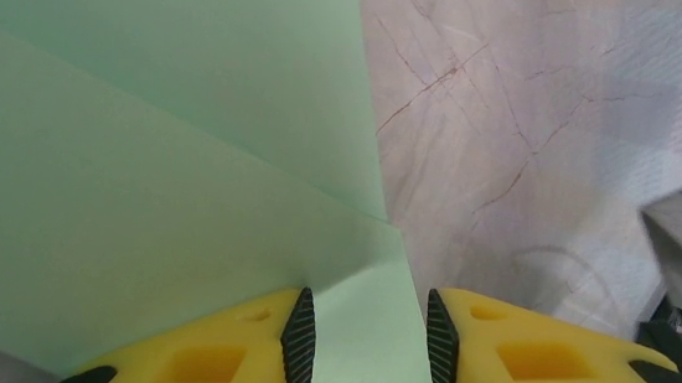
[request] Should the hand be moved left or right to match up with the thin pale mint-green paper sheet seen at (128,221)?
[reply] left
